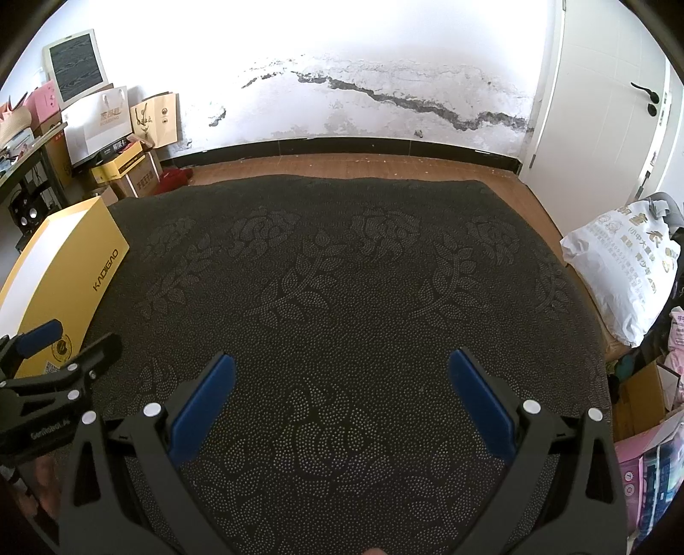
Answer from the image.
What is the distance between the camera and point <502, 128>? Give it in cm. 122.4 cm
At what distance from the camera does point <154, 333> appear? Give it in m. 0.231 m
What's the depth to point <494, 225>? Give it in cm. 34.6 cm
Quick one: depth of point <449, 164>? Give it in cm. 140.5 cm
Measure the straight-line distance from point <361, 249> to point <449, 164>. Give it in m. 1.429 m
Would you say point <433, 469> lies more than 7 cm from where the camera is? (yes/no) yes
